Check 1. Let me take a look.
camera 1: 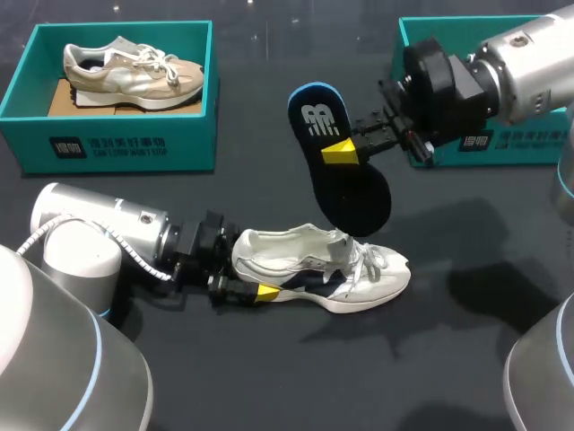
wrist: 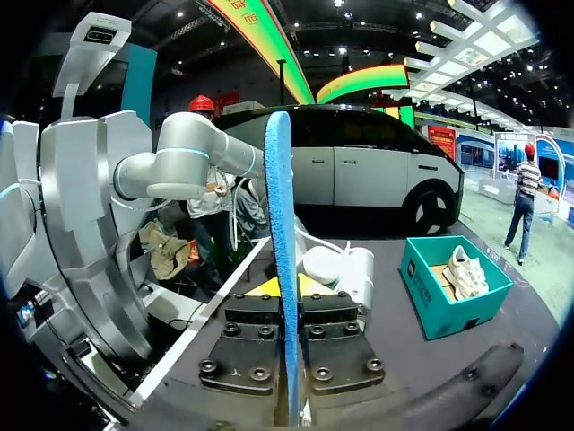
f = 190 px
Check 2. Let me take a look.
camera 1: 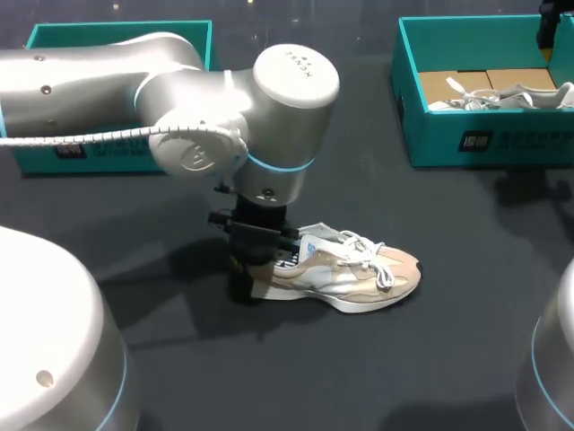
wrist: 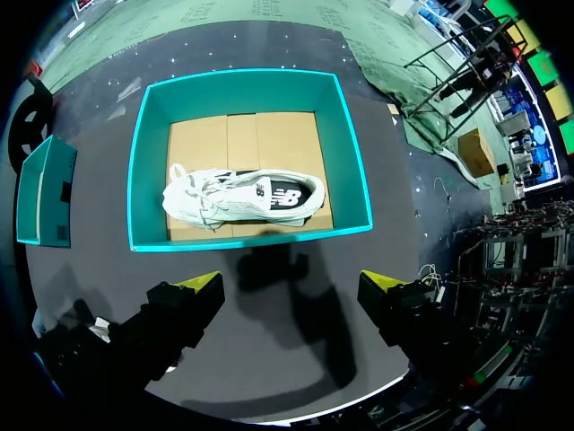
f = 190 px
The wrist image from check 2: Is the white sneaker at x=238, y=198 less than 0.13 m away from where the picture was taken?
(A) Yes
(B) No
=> (B)
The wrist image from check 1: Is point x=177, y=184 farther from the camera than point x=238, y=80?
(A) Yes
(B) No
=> (B)
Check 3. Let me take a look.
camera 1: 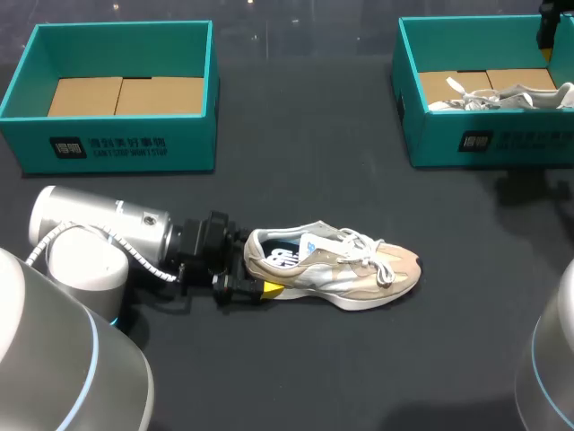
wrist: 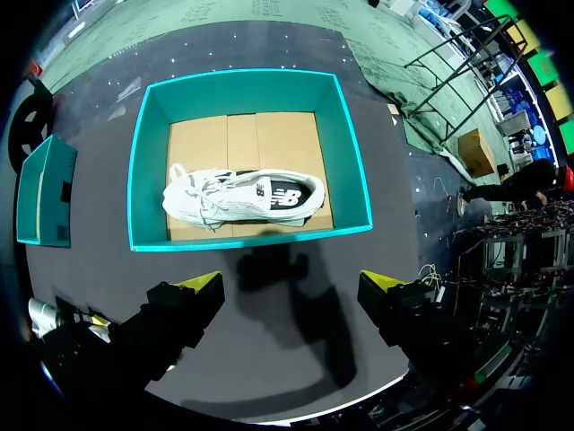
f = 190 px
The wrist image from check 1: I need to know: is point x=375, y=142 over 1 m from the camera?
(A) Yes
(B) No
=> (A)
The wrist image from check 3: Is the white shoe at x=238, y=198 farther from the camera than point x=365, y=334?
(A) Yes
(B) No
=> (B)
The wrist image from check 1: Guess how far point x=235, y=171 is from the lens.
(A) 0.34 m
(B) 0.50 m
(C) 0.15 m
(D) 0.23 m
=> (B)
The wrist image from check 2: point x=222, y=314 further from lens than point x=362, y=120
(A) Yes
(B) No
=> (B)
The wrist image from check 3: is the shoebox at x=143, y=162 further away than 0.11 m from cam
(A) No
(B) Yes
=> (B)
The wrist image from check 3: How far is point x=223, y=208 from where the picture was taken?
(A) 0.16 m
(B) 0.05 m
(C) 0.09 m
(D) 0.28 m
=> (D)
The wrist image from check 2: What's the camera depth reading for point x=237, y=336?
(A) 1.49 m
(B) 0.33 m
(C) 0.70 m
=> (B)
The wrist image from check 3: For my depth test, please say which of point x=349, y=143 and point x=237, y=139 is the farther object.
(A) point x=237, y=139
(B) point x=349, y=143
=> (A)
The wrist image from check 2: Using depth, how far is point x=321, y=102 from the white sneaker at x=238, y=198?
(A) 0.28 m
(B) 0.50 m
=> (A)
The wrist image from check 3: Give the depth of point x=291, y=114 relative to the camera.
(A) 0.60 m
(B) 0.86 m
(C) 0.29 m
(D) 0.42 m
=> (D)
